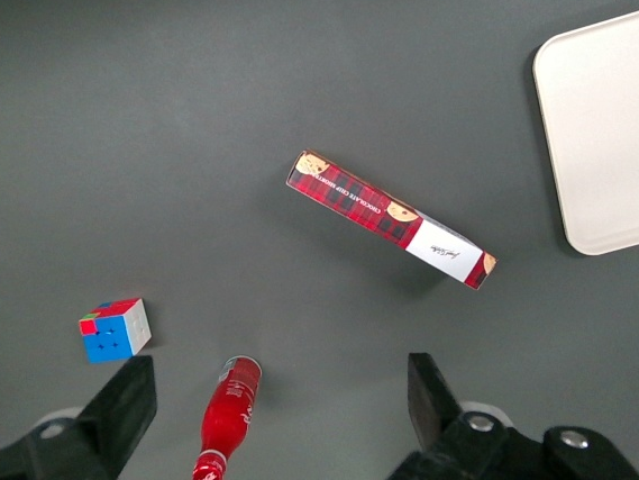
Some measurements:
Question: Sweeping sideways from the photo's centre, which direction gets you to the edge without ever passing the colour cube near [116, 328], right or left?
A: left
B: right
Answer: B

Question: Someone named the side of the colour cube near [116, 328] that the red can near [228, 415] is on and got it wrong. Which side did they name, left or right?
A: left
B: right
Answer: A

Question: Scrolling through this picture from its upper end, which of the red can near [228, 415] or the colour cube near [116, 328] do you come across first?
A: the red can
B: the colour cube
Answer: B

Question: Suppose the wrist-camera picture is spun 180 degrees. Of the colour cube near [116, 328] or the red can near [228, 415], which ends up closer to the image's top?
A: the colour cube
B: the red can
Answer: B

